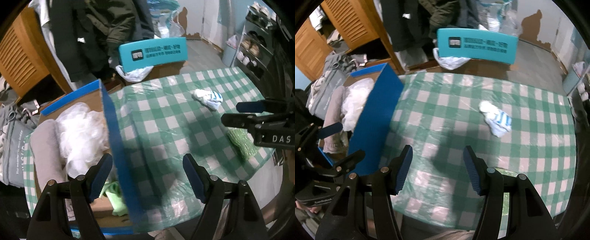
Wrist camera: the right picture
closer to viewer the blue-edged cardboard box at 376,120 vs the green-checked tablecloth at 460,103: The blue-edged cardboard box
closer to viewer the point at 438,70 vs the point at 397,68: The point at 438,70
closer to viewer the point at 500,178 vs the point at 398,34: The point at 500,178
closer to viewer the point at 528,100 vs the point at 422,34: The point at 528,100
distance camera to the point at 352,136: 7 inches
